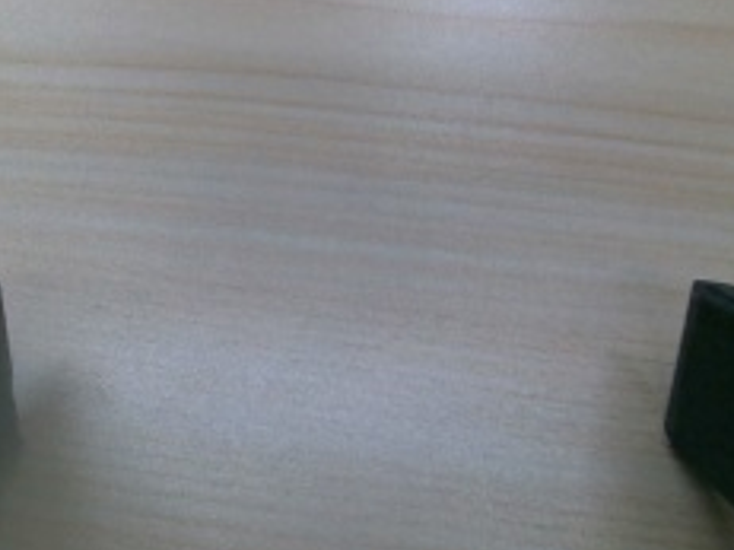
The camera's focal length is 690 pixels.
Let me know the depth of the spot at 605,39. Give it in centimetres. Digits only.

13.9

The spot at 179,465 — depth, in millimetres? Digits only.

94

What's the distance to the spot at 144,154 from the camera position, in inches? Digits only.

4.5

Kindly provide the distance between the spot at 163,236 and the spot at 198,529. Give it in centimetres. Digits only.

4.5

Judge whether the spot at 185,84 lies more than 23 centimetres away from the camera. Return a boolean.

false

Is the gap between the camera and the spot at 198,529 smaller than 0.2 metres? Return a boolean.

true

